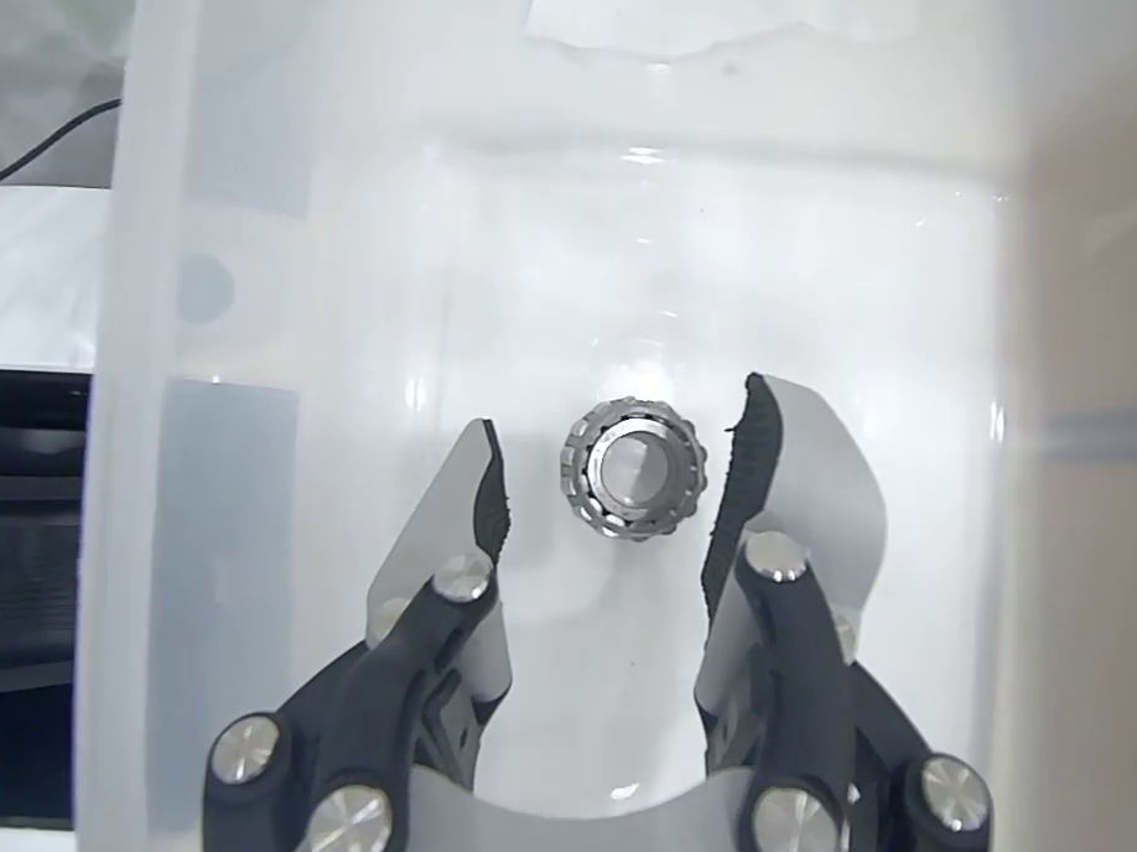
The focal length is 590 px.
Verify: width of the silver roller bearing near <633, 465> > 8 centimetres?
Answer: No.
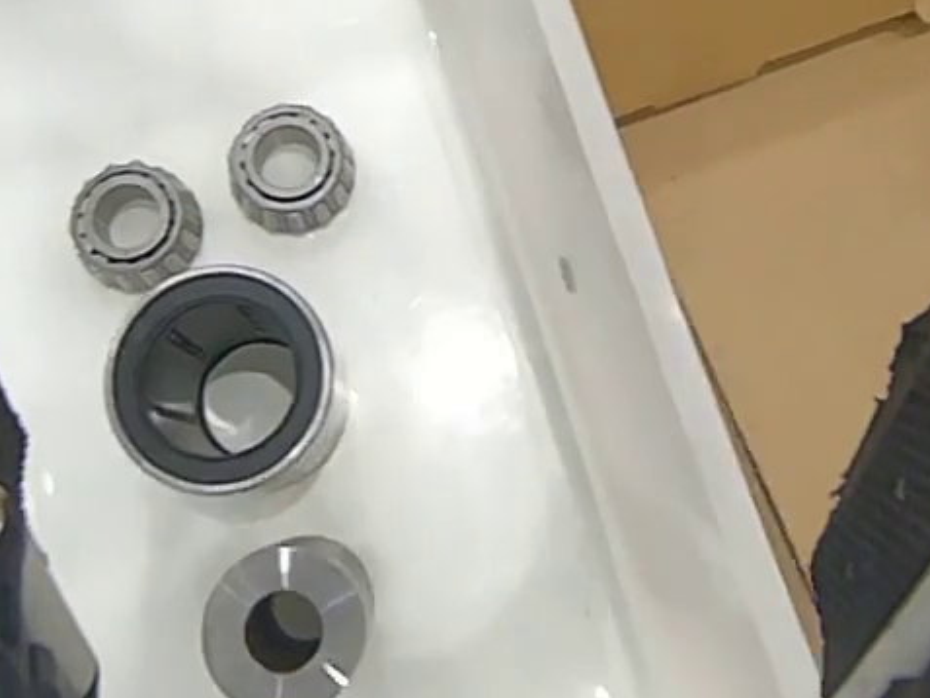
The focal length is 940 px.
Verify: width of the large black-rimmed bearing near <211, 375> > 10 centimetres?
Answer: No.
